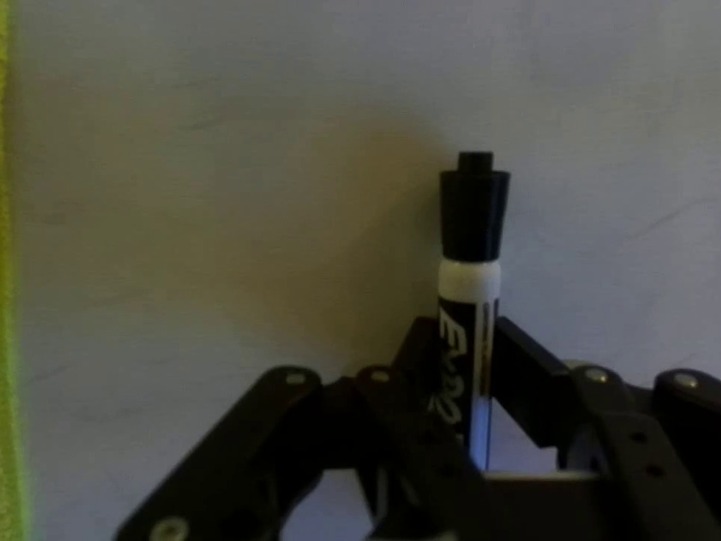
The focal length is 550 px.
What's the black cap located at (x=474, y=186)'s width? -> Somewhere near 1.6 centimetres.
